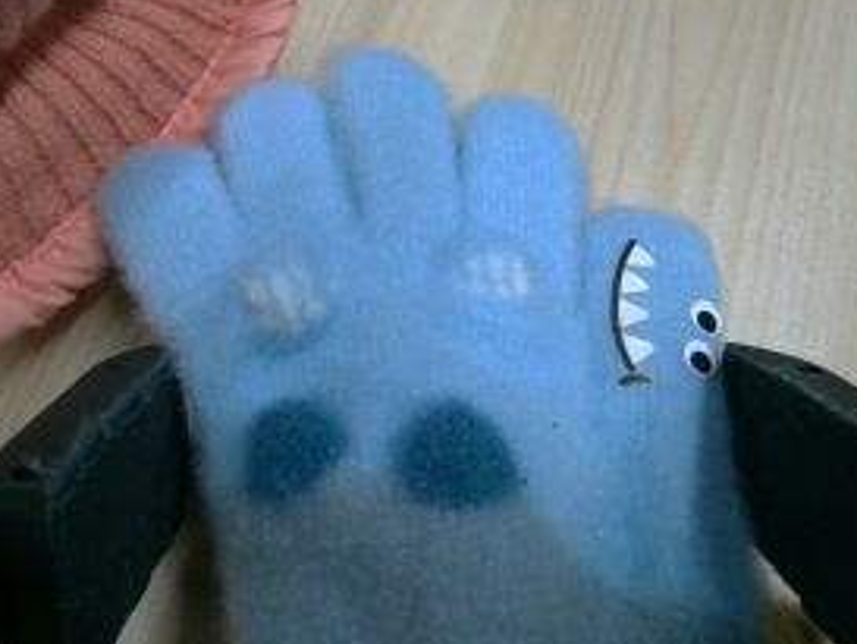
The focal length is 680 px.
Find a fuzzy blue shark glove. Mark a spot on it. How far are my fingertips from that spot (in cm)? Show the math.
Where the fingertips would meet: pixel (451, 378), depth: about 11.2 cm
Fuzzy blue shark glove: pixel (441, 337), depth: about 8.3 cm
Ahead = object depth - fingertip depth = 8.3 - 11.2 = -2.9 cm
Right of the fingertips: about -0.4 cm
Down from the fingertips: about -0.7 cm
Total distance = sqrt(ahead^2 + right^2 + down^2) = sqrt((-2.9)^2 + (-0.4)^2 + (-0.7)^2) = 3.0 cm
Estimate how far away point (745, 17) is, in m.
0.14
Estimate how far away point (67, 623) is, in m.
0.06
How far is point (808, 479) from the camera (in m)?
0.08
